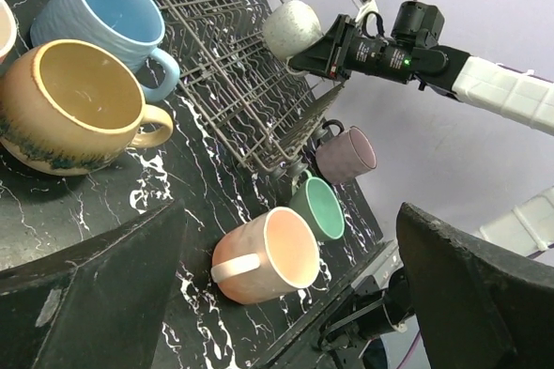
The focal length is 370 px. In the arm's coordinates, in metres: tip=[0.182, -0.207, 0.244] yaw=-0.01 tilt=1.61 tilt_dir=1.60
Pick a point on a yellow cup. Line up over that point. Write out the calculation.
Yellow cup: pixel (53, 131)
Going straight down, the gripper lands at: (42, 331)
Gap right in the picture ≈ -0.070 m (measured parallel to the ground, though from here the point appears right of the landing spot)
Gap up in the picture ≈ 0.099 m
Picture right, in the arm's axes = (cos(yaw), sin(yaw)) = (cos(-0.01), sin(-0.01)) = (1.000, -0.010)
Picture up, in the arm's axes = (-sin(yaw), cos(yaw)) = (0.010, 1.000)
Move = gap right * picture right + gap up * picture up = -0.070 * (1.000, -0.010) + 0.099 * (0.010, 1.000) = (-0.069, 0.100) m
Target = tip + move = (0.182, -0.207) + (-0.069, 0.100) = (0.113, -0.107) m
Distance to move = sqrt((-0.069)^2 + 0.100^2) = 0.121 m
Lined up to begin with (within 0.02 m)? 0.121 >= 0.02, so no
